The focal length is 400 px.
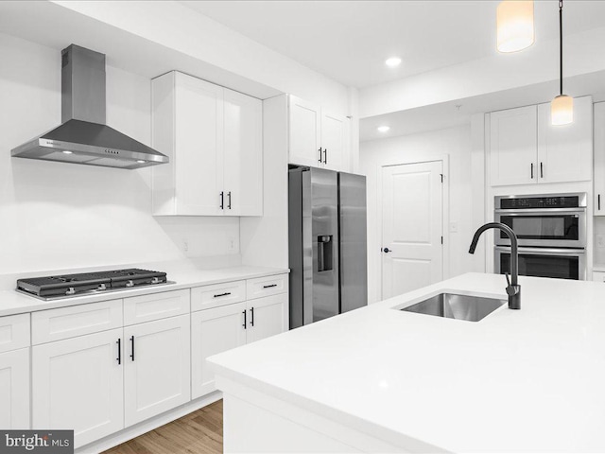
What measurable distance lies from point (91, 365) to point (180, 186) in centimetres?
131

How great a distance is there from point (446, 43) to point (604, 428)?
123 inches

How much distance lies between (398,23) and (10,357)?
10.2 ft

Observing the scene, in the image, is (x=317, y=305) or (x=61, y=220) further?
(x=317, y=305)

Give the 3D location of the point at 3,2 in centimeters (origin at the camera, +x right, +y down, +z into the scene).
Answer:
(-151, -113, 202)

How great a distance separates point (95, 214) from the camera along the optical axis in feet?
9.04

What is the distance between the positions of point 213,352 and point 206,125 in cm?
169

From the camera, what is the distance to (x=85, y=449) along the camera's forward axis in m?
2.17

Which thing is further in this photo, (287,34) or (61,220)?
(287,34)

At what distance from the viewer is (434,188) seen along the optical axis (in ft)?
16.1

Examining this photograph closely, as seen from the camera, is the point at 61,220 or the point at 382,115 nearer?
the point at 61,220

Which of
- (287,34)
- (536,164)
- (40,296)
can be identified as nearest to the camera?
(40,296)

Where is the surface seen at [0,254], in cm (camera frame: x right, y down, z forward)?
(-176, 16, 233)

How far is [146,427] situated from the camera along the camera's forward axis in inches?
97.0

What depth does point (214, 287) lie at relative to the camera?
2.80 metres

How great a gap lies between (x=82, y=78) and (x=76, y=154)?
55cm

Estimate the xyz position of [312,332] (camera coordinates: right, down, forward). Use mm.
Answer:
(34, 362, 1372)

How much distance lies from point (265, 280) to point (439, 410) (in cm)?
246

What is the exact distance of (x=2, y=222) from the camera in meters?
2.34

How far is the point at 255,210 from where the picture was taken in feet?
11.5

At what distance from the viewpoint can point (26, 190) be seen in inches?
95.7

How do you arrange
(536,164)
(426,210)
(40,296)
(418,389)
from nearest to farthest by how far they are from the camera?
(418,389) → (40,296) → (536,164) → (426,210)

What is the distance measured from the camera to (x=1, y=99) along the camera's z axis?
2.34 meters
